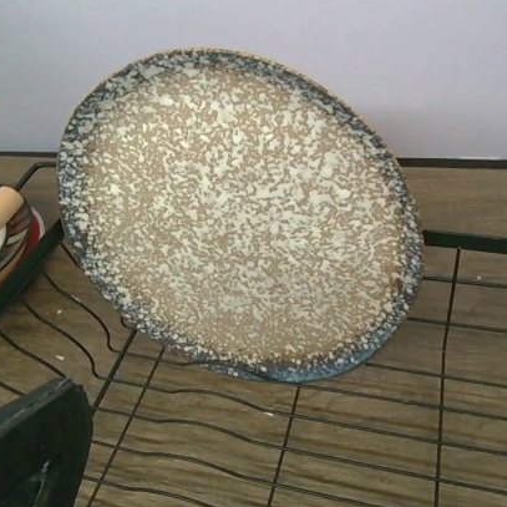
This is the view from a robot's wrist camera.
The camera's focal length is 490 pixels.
* **width (the large speckled plate at (239, 214)):** 0.263 m
* **straight-line distance the large speckled plate at (239, 214) to the rack at (416, 441):** 0.227 m
* **depth to the rack:** 0.384 m
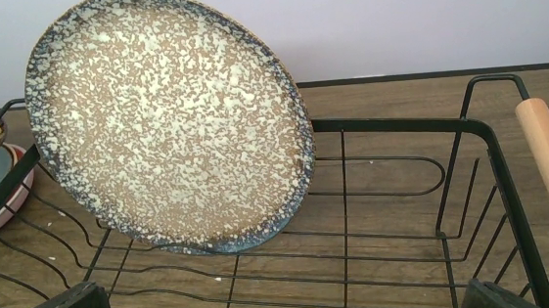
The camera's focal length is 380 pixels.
* **depth to the large speckled plate at (170, 124):** 0.352 m
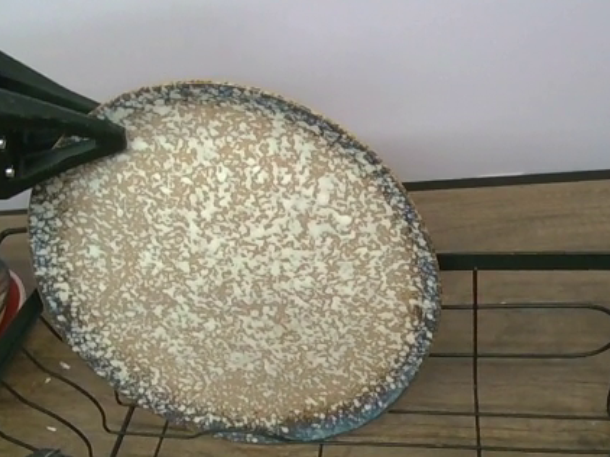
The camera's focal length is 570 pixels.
* **depth to the large speckled plate at (236, 266):** 0.369 m
